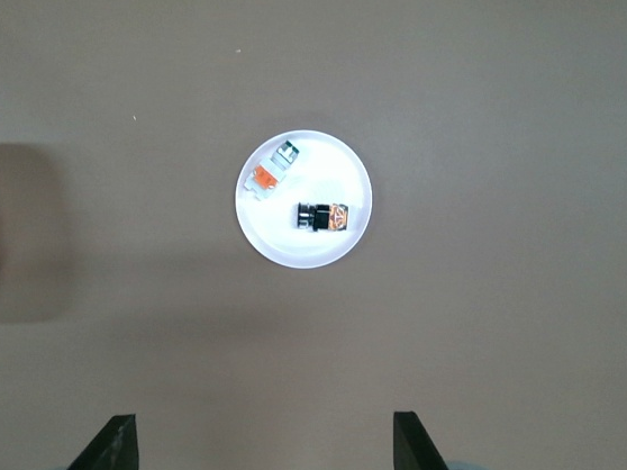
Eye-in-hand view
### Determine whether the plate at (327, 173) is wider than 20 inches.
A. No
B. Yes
A.

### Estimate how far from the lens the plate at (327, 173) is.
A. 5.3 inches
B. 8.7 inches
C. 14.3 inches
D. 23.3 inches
D.

